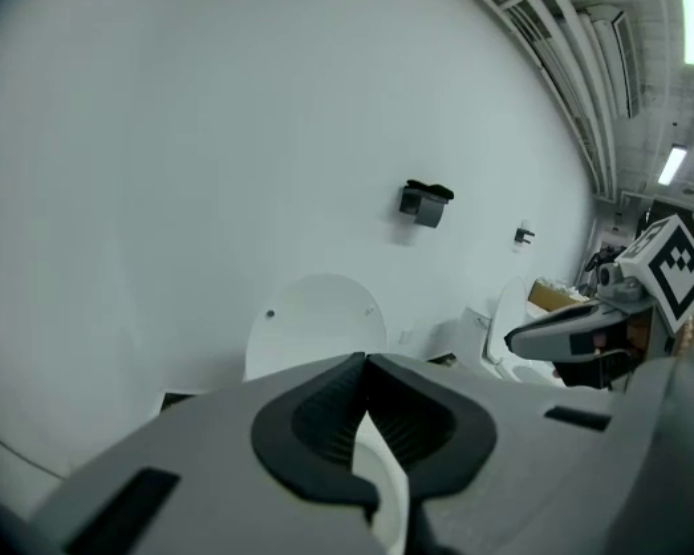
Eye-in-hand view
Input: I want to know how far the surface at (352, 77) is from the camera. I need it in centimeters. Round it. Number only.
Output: 53
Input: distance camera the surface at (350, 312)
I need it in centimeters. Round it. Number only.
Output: 52
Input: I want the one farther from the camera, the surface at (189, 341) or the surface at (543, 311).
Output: surface at (543, 311)
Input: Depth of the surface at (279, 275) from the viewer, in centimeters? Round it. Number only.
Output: 73
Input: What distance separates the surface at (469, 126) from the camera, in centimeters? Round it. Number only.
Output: 76
